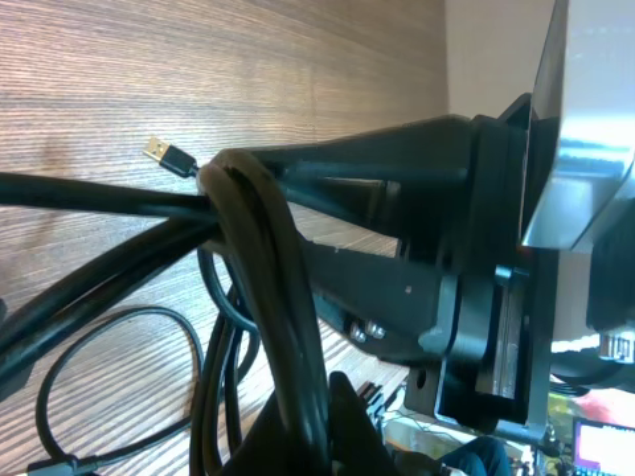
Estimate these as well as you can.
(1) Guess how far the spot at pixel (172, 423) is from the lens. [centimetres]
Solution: 35 cm
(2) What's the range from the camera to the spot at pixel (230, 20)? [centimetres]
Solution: 38 cm
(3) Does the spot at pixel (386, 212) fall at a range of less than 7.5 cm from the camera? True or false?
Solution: false
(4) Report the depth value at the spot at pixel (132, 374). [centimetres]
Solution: 32 cm
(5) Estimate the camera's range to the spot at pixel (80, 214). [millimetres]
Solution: 284 mm
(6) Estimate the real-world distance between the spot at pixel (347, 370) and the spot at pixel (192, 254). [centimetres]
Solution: 31 cm
